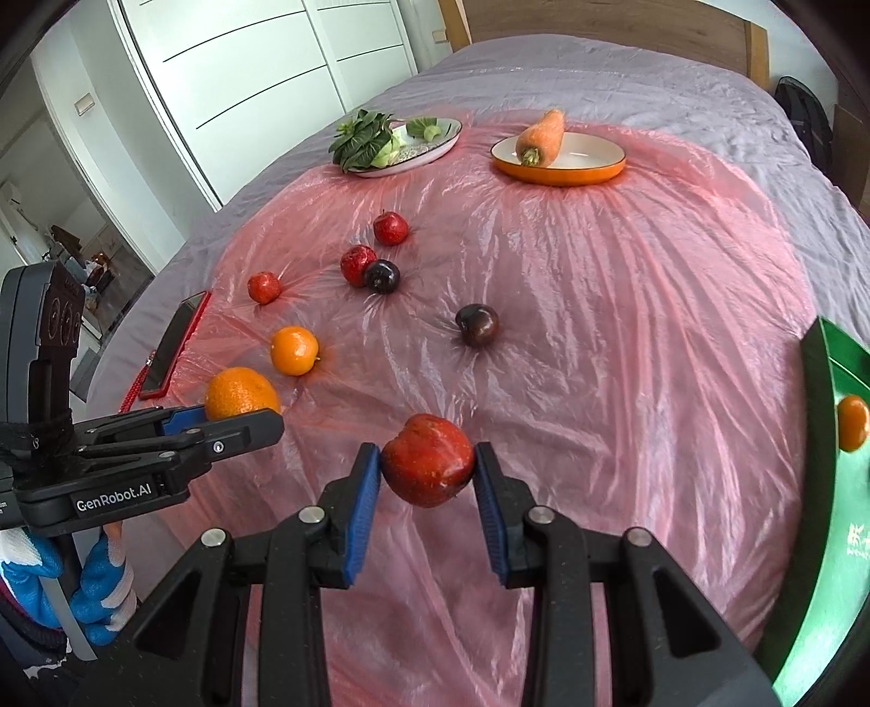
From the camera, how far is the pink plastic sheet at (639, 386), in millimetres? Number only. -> 158
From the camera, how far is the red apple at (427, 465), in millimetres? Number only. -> 104
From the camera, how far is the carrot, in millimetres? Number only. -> 296
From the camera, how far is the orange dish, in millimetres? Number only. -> 316
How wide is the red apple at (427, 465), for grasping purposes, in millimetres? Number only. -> 29
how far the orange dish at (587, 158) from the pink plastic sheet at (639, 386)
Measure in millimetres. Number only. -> 317
